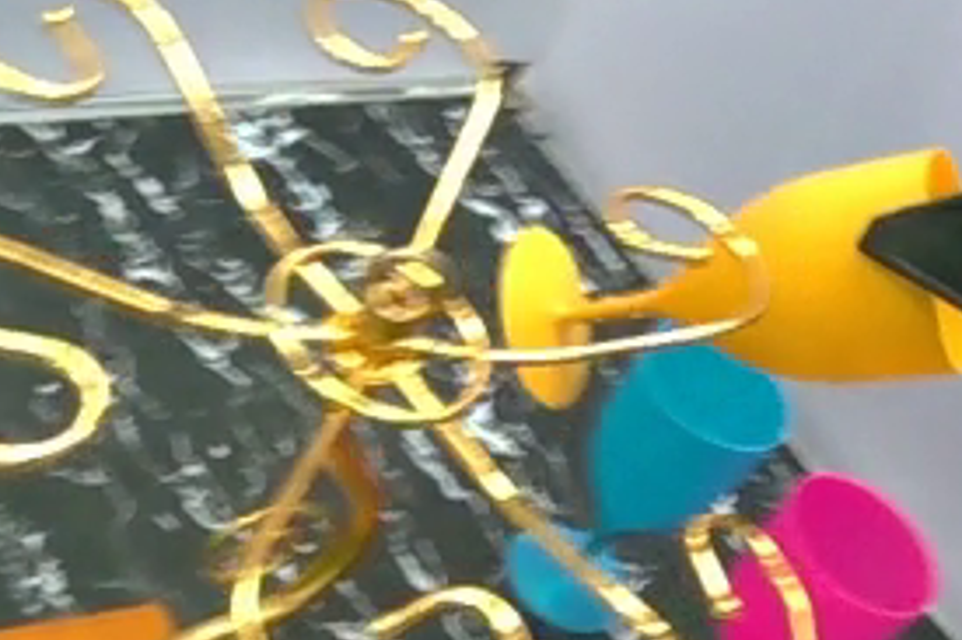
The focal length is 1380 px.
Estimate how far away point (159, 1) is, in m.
0.842
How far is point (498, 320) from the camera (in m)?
0.894
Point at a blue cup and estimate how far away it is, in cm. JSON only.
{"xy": [652, 459], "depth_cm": 65.6}
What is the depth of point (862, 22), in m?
0.894
